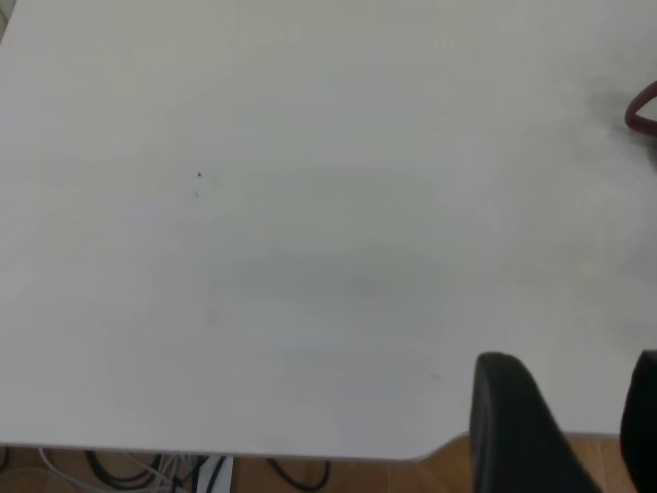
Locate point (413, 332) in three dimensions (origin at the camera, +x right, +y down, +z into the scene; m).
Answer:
(0.061, 0.061, 0.491)

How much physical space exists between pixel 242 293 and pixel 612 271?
299 millimetres

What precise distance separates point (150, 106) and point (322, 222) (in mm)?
204

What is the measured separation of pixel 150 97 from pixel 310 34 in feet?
0.553

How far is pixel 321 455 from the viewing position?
449 mm

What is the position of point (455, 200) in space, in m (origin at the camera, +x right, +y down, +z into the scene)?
(0.104, -0.046, 0.544)

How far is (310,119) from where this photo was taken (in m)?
0.583

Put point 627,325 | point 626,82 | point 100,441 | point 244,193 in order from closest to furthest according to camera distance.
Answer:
point 100,441 → point 627,325 → point 244,193 → point 626,82

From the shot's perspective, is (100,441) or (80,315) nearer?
(100,441)

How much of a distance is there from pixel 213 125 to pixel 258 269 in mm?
154

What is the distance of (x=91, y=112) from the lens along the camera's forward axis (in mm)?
588

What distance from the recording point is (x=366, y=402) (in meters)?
0.467

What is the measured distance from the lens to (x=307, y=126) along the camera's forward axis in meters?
0.579

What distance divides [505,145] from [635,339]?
19.9cm

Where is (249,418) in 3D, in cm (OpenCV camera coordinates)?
(-6.3, 12.1, 46.3)

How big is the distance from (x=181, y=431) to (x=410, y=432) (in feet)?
0.545

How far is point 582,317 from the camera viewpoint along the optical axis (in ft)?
1.625

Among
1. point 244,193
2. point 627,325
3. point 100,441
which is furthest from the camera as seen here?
point 244,193

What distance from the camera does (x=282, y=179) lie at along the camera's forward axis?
55.5 centimetres

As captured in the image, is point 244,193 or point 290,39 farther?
point 290,39

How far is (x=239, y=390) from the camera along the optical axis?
0.472m

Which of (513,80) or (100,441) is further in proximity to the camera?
(513,80)

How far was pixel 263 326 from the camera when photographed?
1.622 ft
